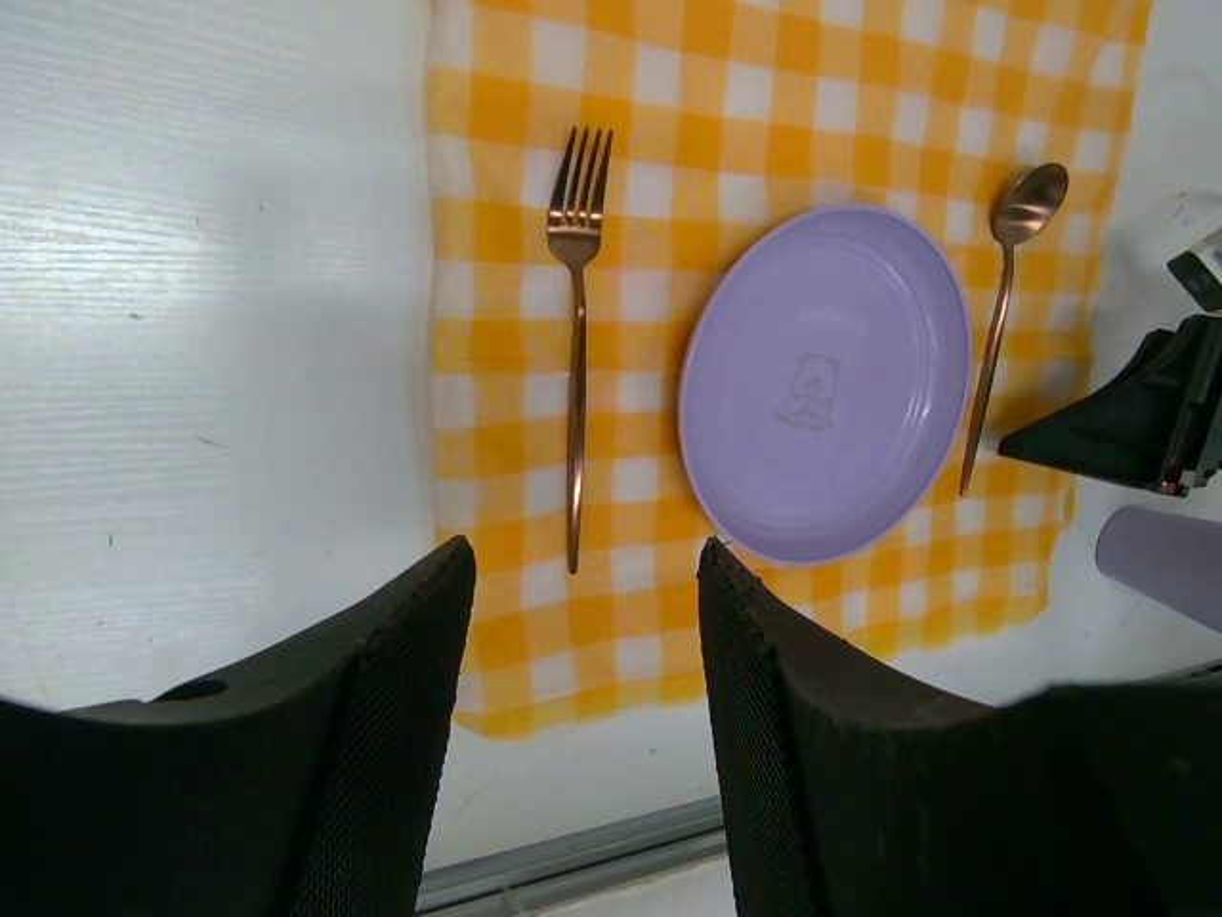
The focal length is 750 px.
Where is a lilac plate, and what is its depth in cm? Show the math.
Location: (829, 352)
Opposite edges: (744, 545), (907, 221)
Apparent span = sqrt((907 - 744)**2 + (545 - 221)**2) = 363 px
True span ~ 19.5 cm
Distance from the camera = focal length * true span / apparent span = 750 * 19.5 / 363 = 40.3 cm
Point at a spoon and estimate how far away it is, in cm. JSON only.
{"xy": [1033, 199], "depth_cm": 44.8}
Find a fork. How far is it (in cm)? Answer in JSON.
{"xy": [575, 211], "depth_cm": 34.5}
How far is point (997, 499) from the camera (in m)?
0.520
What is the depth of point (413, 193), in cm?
31.9
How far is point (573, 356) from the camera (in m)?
0.360
